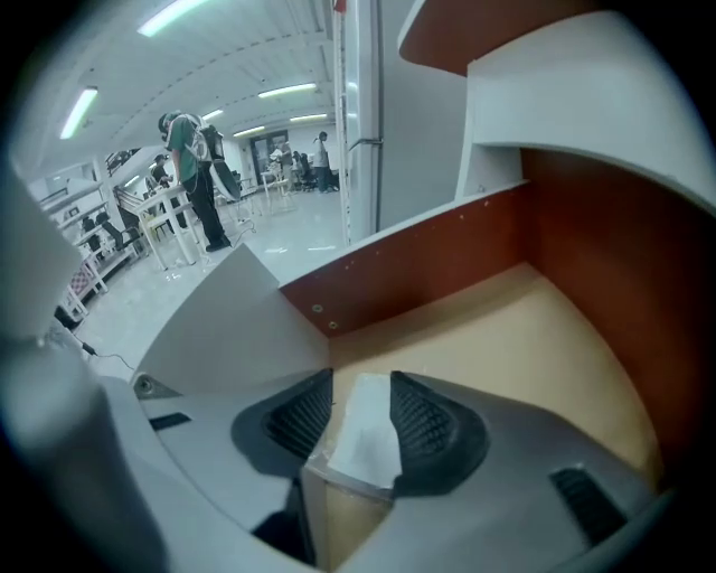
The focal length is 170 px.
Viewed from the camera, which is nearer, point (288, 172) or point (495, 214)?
point (495, 214)

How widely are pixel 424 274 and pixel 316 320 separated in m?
0.130

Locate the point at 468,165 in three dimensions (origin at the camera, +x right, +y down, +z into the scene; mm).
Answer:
(91, -105, 112)

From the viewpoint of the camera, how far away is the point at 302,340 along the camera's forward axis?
169 millimetres

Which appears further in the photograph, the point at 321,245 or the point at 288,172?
the point at 288,172

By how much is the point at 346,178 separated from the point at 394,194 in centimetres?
55.1

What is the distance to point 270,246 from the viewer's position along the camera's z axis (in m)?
1.535

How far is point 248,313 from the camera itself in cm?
11.9

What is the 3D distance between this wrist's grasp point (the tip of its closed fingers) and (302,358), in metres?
0.076

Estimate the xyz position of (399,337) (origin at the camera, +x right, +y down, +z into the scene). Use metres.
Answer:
(0.041, 0.053, 0.175)

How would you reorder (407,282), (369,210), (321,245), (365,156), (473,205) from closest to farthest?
(473,205), (407,282), (365,156), (369,210), (321,245)

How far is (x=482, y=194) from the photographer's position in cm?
11.8

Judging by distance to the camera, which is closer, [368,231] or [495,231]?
[495,231]

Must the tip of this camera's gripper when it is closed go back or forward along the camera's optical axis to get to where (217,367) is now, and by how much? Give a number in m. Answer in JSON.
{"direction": "back", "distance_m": 0.026}

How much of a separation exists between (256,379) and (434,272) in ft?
0.592

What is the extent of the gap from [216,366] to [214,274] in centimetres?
6.3

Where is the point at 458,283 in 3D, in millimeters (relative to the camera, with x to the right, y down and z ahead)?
(106, -5, 173)

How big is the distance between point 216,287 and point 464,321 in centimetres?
21.6

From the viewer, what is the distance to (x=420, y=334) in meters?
0.167

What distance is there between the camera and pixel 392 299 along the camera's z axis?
180 mm

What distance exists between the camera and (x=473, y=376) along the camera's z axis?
0.118 metres

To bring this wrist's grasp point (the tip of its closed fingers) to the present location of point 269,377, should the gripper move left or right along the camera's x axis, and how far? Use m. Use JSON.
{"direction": "left", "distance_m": 0.067}

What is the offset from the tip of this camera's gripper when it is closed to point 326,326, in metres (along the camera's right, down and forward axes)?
(-0.036, -0.007, 0.092)

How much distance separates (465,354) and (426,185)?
45.3 cm

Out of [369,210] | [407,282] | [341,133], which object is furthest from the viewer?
[341,133]

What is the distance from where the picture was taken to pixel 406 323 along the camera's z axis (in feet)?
0.601

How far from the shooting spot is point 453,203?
5.00 inches
